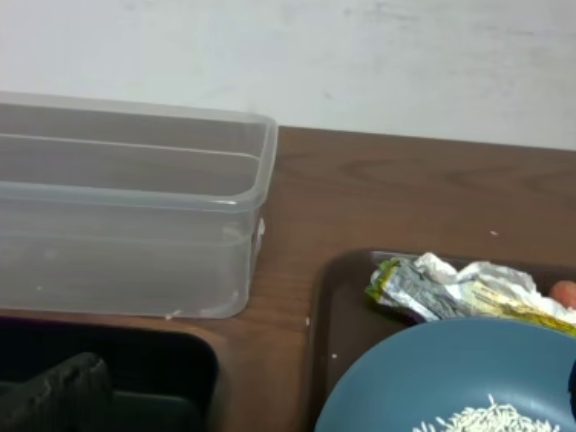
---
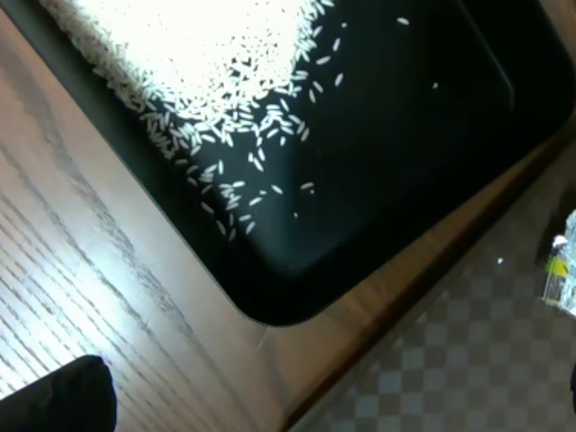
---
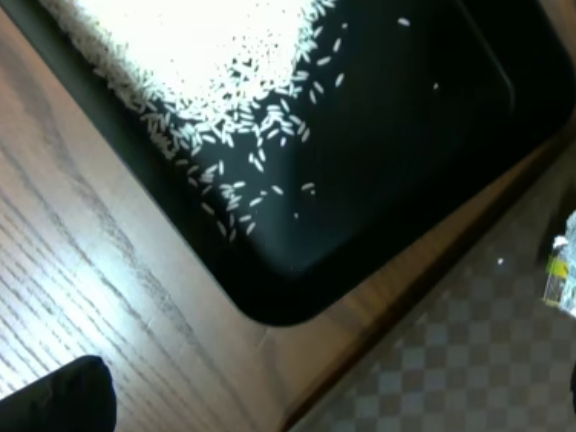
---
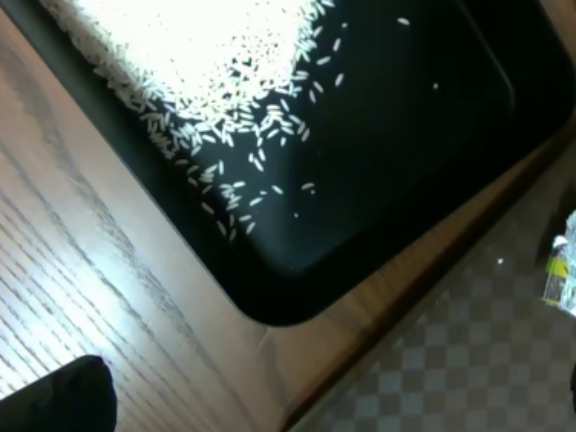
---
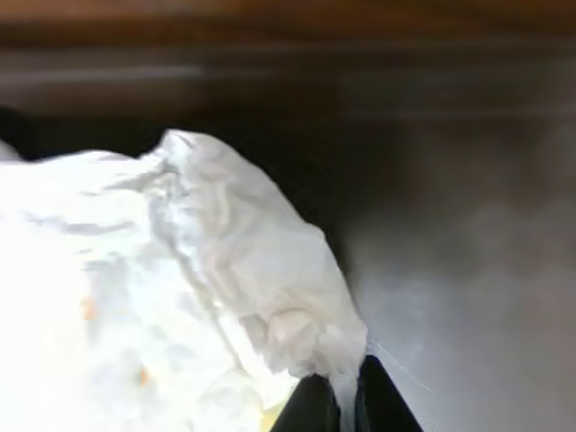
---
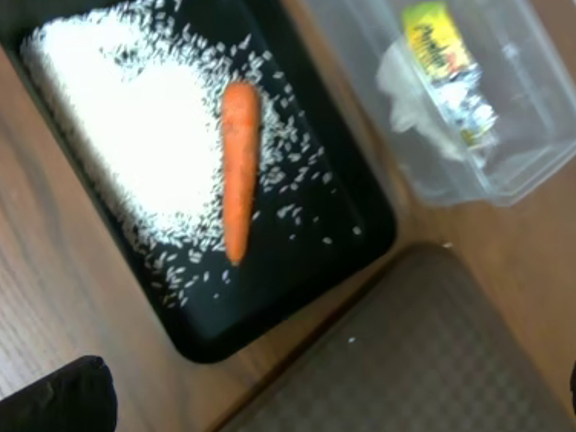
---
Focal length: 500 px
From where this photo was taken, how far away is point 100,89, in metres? About 0.360 meters.
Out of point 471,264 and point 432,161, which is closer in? Point 432,161.
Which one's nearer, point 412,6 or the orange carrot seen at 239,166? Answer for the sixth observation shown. The orange carrot seen at 239,166.
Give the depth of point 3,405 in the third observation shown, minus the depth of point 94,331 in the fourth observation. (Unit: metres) -0.168 meters.
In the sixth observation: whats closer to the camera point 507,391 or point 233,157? Point 233,157.
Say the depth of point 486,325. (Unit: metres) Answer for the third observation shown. About 0.260 meters.
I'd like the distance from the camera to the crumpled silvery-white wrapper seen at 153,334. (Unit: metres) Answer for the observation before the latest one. About 0.119 meters.
